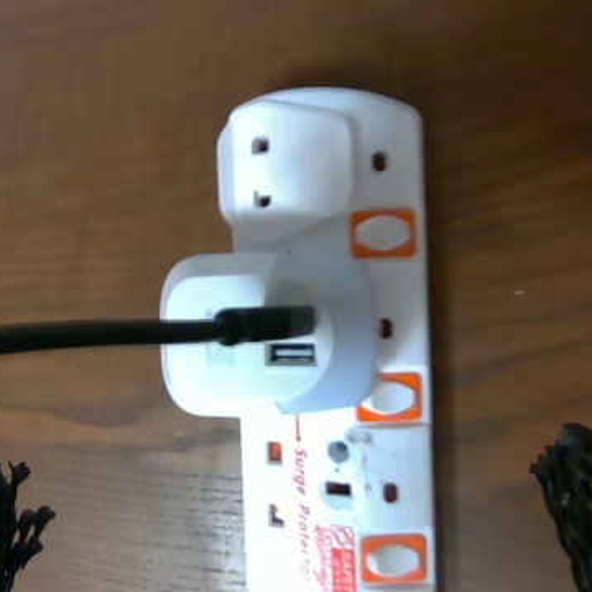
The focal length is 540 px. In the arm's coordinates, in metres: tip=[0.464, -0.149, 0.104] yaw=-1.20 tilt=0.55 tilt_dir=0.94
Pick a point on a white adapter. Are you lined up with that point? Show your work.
White adapter: pixel (324, 392)
Going straight down, the gripper lands at: (329, 419)
Gap right in the image ~ -0.001 m
Gap up in the image ~ 0.009 m
Image right, in the arm's axes = (cos(yaw), sin(yaw)) = (cos(-1.20), sin(-1.20)) = (0.362, -0.932)
Image up, in the arm's axes = (-sin(yaw), cos(yaw)) = (0.932, 0.362)
Move = gap right * image right + gap up * image up = -0.001 * (0.362, -0.932) + 0.009 * (0.932, 0.362) = (0.008, 0.004) m
Target = tip + move = (0.464, -0.149) + (0.008, 0.004) = (0.472, -0.145) m
Length of the move = sqrt(0.008**2 + 0.004**2) = 0.009 m
Lined up (within 0.02 m)? 0.009 < 0.02, so yes
